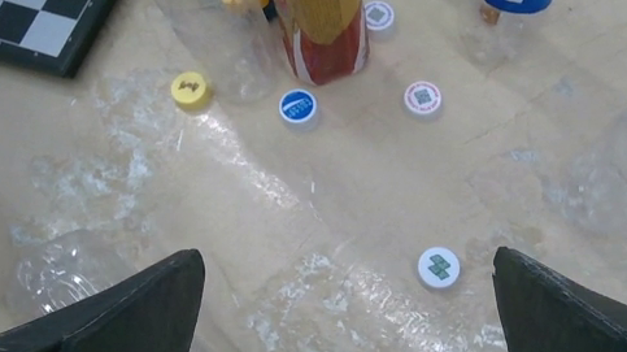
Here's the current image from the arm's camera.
Q1. Viewing this photo on a small screen that starts at the top and scrolls down, which of the yellow cap located at <190, 88> or the white cap located at <438, 266> comes into view last?
A1. the white cap

Q2. Which of the yellow cap located at <190, 88> or the white cap located at <438, 266> sits with a smaller gap to the image's lower border?
A2. the white cap

Q3. Mirror the photo across its vertical centre line. From the yellow cap located at <190, 88>, which way is the white cap located at <438, 266> now, left or right?
A3. left

Q4. Leave the rightmost of the two items and take the other. Which one gets taken, the white cap located at <438, 266> or the yellow cap located at <190, 88>?
A4. the yellow cap

